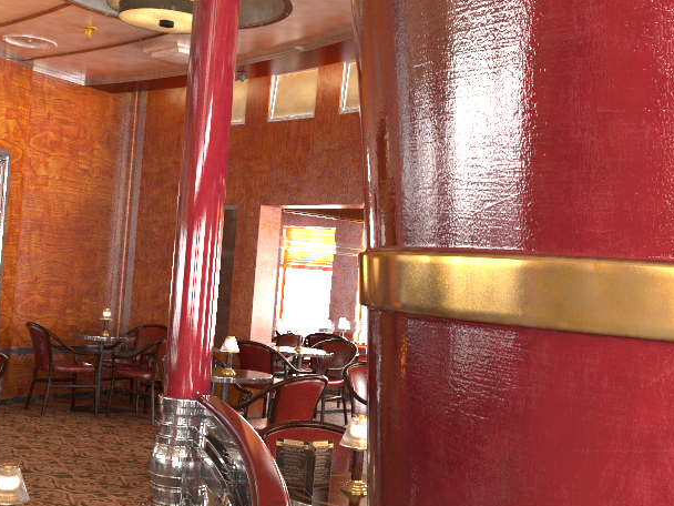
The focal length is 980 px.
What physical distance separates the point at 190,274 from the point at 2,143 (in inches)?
210

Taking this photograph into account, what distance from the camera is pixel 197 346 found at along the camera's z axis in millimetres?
4211

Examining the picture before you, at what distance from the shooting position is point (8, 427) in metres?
7.88

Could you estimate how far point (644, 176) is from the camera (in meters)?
0.27

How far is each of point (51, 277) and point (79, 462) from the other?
3228 millimetres

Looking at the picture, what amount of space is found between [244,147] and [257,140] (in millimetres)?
195

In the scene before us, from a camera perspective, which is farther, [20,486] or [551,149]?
[20,486]

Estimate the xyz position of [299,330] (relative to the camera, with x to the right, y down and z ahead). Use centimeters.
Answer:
(-35, 73, 922)

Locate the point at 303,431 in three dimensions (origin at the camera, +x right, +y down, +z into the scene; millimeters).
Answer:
(-142, 743, 4083)

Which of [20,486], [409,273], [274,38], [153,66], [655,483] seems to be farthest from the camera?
[153,66]

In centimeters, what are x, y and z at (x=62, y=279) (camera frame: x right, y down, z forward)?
(-274, 26, 973)

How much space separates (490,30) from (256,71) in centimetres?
843

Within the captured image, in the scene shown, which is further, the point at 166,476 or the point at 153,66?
the point at 153,66

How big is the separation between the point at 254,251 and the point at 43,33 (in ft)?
8.95

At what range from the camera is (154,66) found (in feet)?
29.2

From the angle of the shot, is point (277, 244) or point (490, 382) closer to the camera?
point (490, 382)

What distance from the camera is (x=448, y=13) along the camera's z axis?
12.2 inches

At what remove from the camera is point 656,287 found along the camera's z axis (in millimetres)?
265

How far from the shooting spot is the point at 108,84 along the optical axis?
31.9ft

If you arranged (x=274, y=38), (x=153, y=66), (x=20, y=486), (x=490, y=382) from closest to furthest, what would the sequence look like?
1. (x=490, y=382)
2. (x=20, y=486)
3. (x=274, y=38)
4. (x=153, y=66)

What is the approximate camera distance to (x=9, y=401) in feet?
30.2

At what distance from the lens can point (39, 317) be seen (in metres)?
9.48

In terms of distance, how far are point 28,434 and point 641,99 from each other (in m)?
7.95
